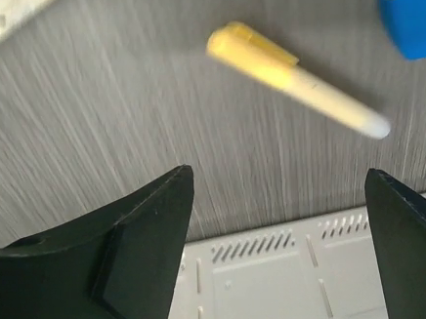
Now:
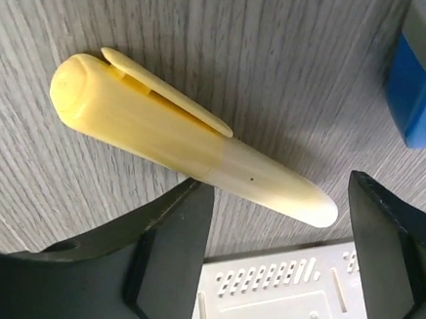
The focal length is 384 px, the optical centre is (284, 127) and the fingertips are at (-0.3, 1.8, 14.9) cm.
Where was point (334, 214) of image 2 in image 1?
[387, 129]
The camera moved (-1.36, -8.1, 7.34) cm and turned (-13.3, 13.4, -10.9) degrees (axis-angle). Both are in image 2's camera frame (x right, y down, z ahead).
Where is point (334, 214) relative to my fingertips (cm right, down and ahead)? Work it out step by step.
In image 1: (387, 129)
Lens distortion: small
With the camera's turn undone = (387, 129) rotated by (13.3, -13.4, 10.9) degrees = (302, 51)
Shift in y = 51 - 214 = -163 px
Pixels from centre = 51 - 127 = -76 px
Depth = (focal length · move down - pixels from centre · move ahead) / shift = (384 · (-8.1) - (-76) · 7.34) / (-163) = (-3110.4 - (-557.84)) / (-163) = -2552.56 / (-163) = 15.7 cm
Right of the camera = (x - centre x) · depth / focal length = (334 - 284) · 15.7 / 384 = 2.0 cm
Down from the camera = (y - centre y) · depth / focal length = (214 - 127) · 15.7 / 384 = 3.6 cm
Offset = (right, down, depth) - fingertips = (2.0, 3.6, 15.7) - (-0.3, 1.8, 14.9) = (2.3, 1.8, 0.8) cm
Between the fingers? maybe
